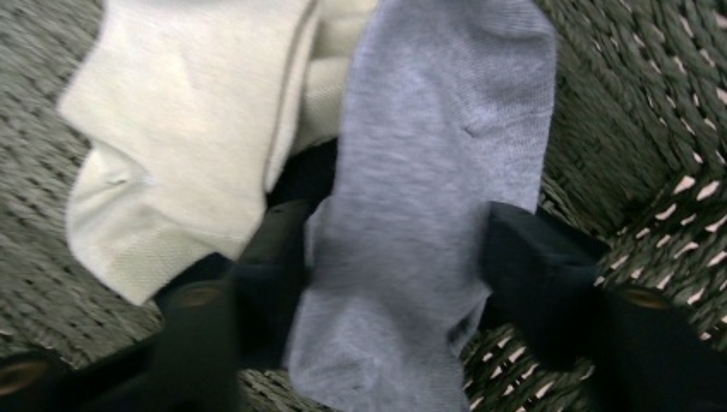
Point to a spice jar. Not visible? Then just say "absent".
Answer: absent
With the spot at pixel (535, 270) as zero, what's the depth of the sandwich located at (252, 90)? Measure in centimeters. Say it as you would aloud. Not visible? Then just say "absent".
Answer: absent
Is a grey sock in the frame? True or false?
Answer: True
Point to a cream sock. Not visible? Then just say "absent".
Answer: (187, 119)
